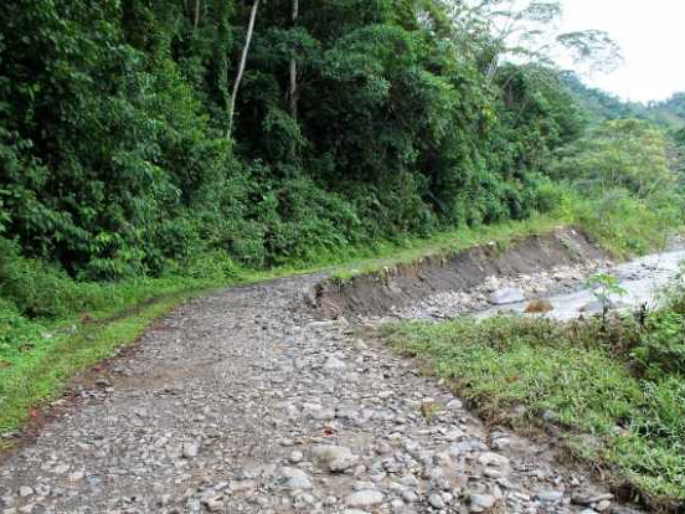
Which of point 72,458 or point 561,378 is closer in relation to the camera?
point 72,458

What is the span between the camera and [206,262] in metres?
12.2

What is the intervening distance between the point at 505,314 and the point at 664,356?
103 inches

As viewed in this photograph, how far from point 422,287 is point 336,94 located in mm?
7574

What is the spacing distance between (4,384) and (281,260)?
32.2 ft

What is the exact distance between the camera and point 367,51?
1592 cm

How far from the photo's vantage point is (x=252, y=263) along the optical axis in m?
13.6

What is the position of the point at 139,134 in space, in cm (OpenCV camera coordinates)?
(-393, -237, 1004)

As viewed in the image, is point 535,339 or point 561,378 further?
point 535,339

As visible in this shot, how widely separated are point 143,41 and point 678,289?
12.4 meters

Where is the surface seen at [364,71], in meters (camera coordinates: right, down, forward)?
(0.66, -5.63, 15.75)

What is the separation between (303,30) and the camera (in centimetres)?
1671

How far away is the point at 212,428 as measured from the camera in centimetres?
436

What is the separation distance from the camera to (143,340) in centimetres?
684

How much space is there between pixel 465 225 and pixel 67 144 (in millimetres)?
17328

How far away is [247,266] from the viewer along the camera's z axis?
1349cm

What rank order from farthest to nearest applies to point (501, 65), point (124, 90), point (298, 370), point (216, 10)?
point (501, 65), point (216, 10), point (124, 90), point (298, 370)

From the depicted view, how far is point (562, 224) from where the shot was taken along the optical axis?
2535 cm

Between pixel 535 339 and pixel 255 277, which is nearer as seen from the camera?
pixel 535 339

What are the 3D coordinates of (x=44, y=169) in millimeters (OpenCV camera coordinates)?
(-5035, -1476, 8726)

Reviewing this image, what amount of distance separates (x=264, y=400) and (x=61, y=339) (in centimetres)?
325

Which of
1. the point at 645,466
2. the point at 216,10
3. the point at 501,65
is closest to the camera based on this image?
the point at 645,466

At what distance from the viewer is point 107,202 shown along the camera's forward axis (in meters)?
10.0
